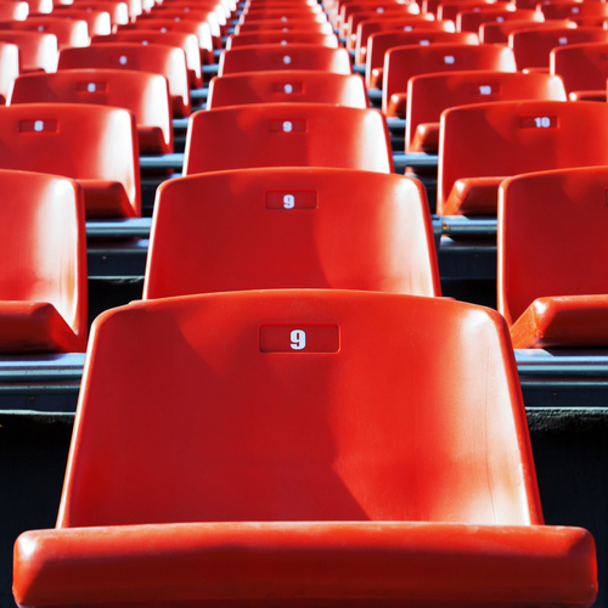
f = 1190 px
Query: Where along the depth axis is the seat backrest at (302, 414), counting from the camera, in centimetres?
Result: I'd say 110.5 centimetres.
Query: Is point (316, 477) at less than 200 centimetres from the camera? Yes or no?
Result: Yes
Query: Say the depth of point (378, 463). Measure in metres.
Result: Roughly 1.096 metres.
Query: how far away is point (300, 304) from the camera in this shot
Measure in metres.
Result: Its depth is about 1.107 metres.
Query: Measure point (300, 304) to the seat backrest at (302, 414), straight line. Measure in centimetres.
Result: About 10.2 centimetres apart.
